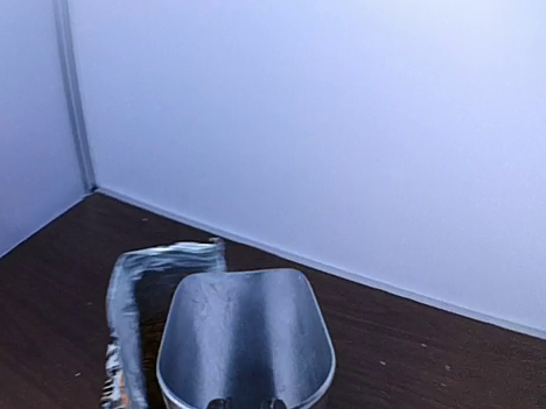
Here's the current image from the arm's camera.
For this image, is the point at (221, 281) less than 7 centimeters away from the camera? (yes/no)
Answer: No
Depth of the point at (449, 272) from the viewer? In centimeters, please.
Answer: Around 67.3 centimeters
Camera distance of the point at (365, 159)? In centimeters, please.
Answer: Around 64.8 centimeters
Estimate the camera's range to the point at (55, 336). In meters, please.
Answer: Around 0.572 meters
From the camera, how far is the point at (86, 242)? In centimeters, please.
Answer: Around 78.5 centimeters
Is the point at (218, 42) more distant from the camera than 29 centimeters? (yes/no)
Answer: Yes
